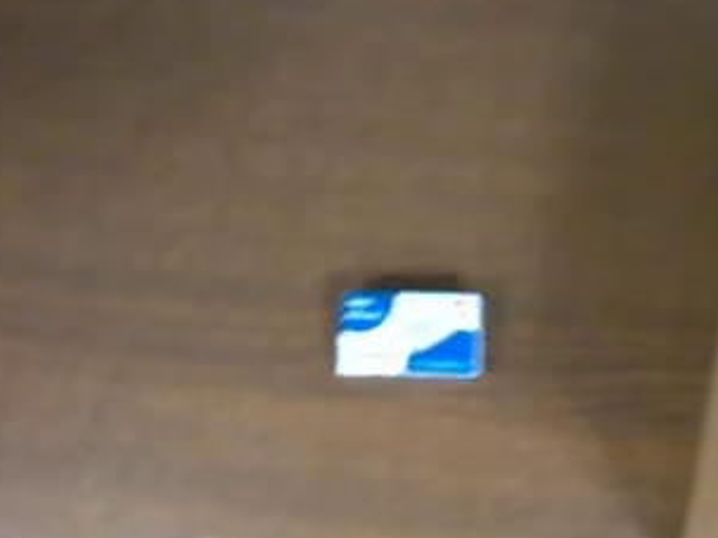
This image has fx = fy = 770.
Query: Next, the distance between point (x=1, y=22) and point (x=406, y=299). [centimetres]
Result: ~21.8 cm
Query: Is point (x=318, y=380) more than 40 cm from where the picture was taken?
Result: nope
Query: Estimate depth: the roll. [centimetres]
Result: not found
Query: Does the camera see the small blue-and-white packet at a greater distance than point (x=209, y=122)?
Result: nope
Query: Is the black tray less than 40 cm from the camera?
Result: not in view
